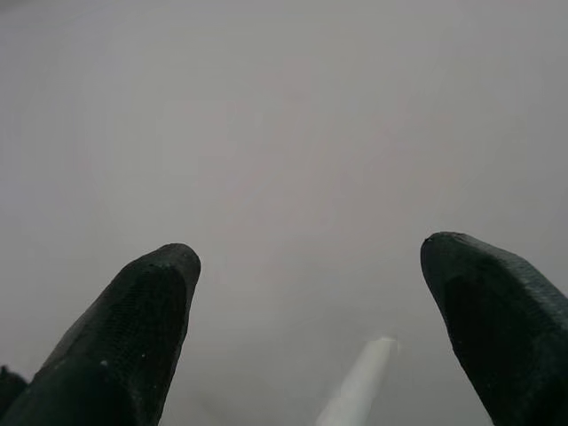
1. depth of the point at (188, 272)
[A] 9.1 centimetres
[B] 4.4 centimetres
[A]
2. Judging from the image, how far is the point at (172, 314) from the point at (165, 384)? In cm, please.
1.4 centimetres
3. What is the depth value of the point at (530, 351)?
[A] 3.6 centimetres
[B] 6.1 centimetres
[B]
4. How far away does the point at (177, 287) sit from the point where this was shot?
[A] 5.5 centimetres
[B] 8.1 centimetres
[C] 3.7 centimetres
[B]
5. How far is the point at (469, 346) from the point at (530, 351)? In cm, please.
1.7 centimetres
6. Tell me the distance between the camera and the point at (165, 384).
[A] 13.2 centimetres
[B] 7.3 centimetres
[B]
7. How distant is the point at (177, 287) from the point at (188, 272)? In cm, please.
1.0 centimetres
